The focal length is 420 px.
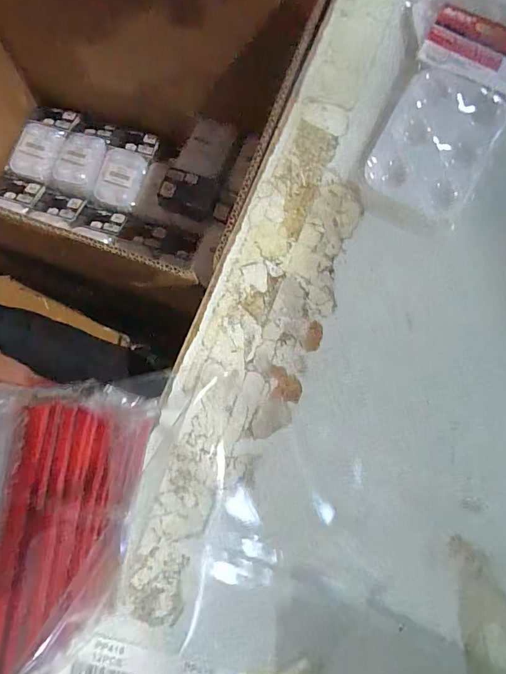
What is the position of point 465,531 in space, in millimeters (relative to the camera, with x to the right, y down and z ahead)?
(148, 134, 311)

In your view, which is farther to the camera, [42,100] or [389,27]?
[42,100]

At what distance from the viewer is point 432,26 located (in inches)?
13.56

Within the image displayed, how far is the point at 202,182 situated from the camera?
75.4 cm

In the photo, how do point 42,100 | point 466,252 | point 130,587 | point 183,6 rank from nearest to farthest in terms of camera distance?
1. point 130,587
2. point 466,252
3. point 183,6
4. point 42,100

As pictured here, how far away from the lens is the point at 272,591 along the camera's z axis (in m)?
0.30

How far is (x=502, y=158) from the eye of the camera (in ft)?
1.12

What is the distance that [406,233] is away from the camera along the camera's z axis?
337 millimetres

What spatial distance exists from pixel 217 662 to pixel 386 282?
290 millimetres

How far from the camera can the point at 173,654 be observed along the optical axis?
11.56 inches

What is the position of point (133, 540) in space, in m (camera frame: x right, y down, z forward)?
(-0.083, 0.140, 0.302)

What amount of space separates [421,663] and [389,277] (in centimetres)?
26.2

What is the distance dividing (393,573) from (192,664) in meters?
0.15

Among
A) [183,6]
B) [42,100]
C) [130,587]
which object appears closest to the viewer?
[130,587]

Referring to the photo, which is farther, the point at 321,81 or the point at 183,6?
the point at 183,6

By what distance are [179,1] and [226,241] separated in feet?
1.71

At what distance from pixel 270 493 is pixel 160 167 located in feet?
2.52

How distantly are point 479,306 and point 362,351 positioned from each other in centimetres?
9.9

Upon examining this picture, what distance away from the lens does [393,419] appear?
31.9 centimetres

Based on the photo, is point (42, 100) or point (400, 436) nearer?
point (400, 436)

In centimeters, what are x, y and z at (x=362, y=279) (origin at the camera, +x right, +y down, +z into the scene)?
(8.7, -4.7, 33.5)

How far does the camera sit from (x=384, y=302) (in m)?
0.33

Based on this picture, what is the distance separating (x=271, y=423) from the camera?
319 millimetres
